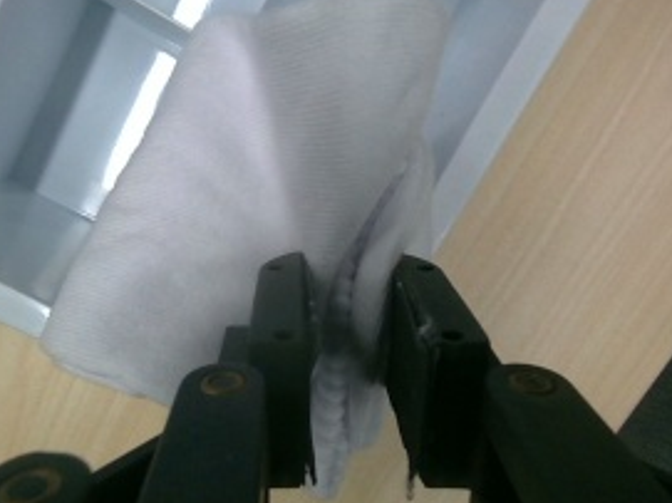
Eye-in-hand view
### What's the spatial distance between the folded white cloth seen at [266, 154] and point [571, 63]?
16.4 cm

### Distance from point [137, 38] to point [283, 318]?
15.2 cm

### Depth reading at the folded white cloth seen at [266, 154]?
9.9 cm

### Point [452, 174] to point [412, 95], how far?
3.8 cm

